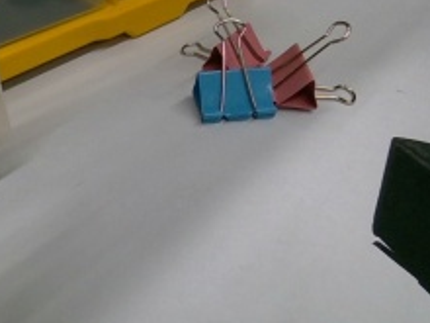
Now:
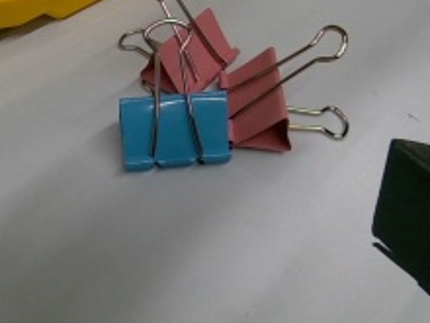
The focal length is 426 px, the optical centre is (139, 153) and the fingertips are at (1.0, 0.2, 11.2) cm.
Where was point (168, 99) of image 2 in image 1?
[231, 71]
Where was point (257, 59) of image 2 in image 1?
[286, 52]
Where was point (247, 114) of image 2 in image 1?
[284, 84]
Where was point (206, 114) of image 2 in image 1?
[257, 80]
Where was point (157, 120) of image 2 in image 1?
[223, 87]
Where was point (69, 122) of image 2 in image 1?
[155, 97]
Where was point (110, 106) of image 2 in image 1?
[181, 88]
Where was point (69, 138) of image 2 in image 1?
[156, 106]
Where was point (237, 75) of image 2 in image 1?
[273, 64]
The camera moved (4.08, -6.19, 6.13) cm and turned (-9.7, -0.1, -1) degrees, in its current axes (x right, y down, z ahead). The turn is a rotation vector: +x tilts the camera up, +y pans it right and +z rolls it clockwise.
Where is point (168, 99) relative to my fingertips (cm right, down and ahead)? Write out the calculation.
Same point in image 1: (231, 71)
Lens distortion: small
Without the rotation = (231, 71) rotated by (9.7, 0.1, 1) degrees = (238, -5)
Parallax in y = -5 - 99 = -104 px
Pixels from centre = -5 - 153 = -158 px
Depth = (focal length × move down - pixels from centre × move ahead) / parallax = (426 × (-6.19) - (-158) × 6.13) / (-104) = (-2636.94 - (-968.54)) / (-104) = -1668.4 / (-104) = 16.0 cm
Right of the camera = (x - centre x) × depth / focal length = (168 - 139) × 16.0 / 426 = 1.1 cm
Down from the camera = (y - centre y) × depth / focal length = (99 - 153) × 16.0 / 426 = -2.0 cm
From the fingertips = (right, down, depth) - fingertips = (1.1, -2.0, 16.0) - (1.0, 0.2, 11.2) = (0.1, -2.2, 4.8) cm
Would closing now pinch that exact spot? no
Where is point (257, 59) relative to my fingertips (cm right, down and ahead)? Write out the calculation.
Same point in image 1: (286, 52)
Lens distortion: small
Without the rotation = (286, 52) rotated by (9.7, 0.1, 1) degrees = (298, -25)
Parallax in y = -25 - 59 = -84 px
Pixels from centre = -25 - 153 = -178 px
Depth = (focal length × move down - pixels from centre × move ahead) / parallax = (426 × (-6.19) - (-178) × 6.13) / (-84) = (-2636.94 - (-1091.14)) / (-84) = -1545.8 / (-84) = 18.4 cm
Right of the camera = (x - centre x) × depth / focal length = (257 - 139) × 18.4 / 426 = 5.1 cm
Down from the camera = (y - centre y) × depth / focal length = (59 - 153) × 18.4 / 426 = -4.1 cm
From the fingertips = (right, down, depth) - fingertips = (5.1, -4.1, 18.4) - (1.0, 0.2, 11.2) = (4.1, -4.3, 7.2) cm
Would closing now pinch that exact spot? no
